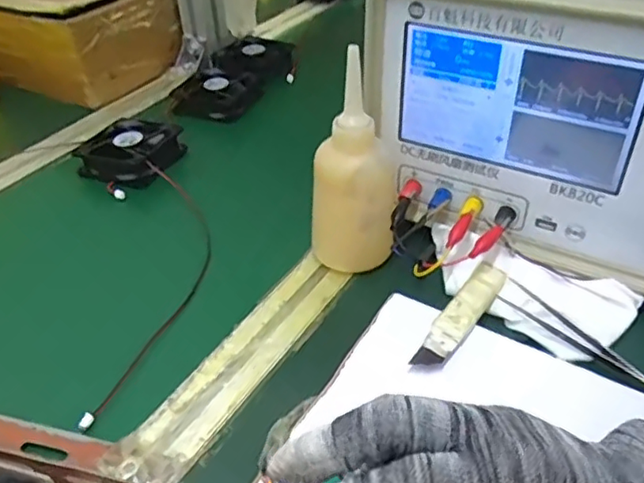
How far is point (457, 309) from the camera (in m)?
0.40
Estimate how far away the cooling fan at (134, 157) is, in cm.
60.4
